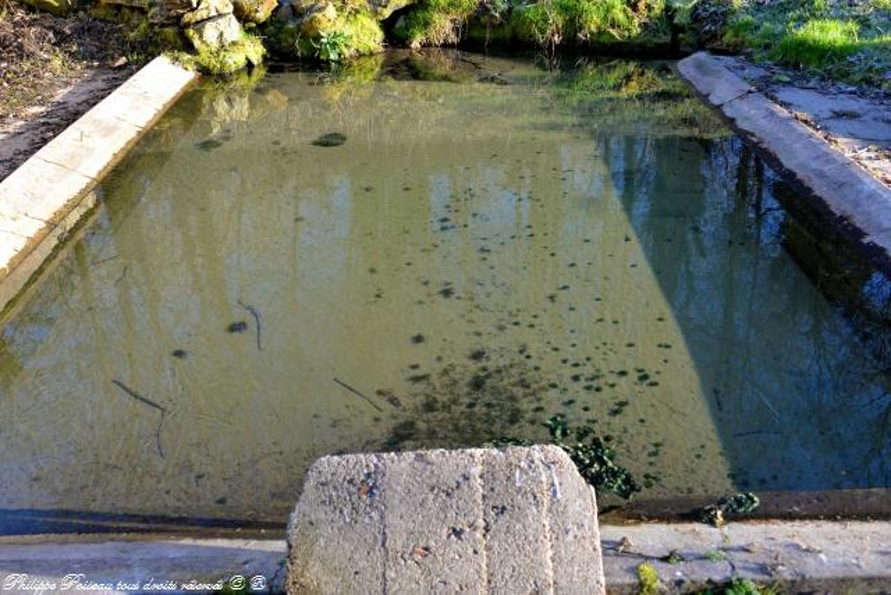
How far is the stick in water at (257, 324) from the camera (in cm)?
539.8
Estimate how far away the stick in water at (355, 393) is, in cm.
462.9
